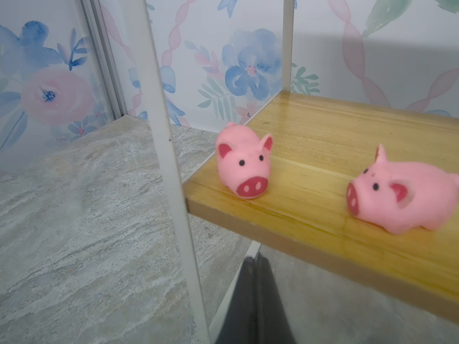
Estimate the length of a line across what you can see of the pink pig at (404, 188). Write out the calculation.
Physical span ≈ 3.4 cm
Opposite edges: (388, 231), (415, 162)
Apparent span = √((415 − 388)² + (231 − 162)²) = 74 px
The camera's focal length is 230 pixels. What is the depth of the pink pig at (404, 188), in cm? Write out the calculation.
Distance = focal length × physical span / apparent span = 230 × 3.4 / 74 = 10.6 cm
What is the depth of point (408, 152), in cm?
17.3
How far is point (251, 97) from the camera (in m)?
0.52
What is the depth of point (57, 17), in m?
0.49
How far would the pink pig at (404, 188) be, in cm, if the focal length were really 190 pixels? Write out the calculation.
Distance = focal length × physical span / apparent span = 190 × 3.4 / 74 = 8.7 cm
